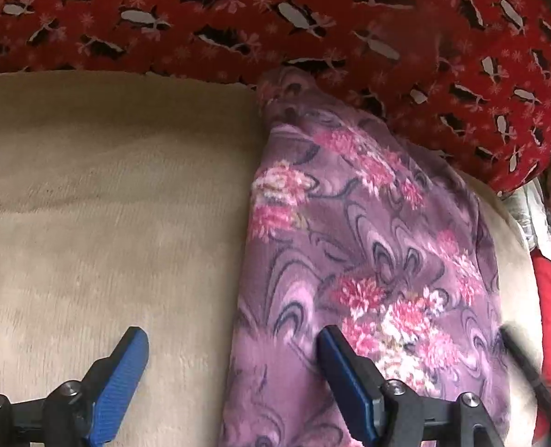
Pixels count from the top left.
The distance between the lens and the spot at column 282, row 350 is 10 cm.
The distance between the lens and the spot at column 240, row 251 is 15 cm.
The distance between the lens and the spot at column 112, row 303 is 12 cm.
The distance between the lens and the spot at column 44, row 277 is 11 cm.
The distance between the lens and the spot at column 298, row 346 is 11 cm.
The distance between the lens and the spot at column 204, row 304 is 13 cm.
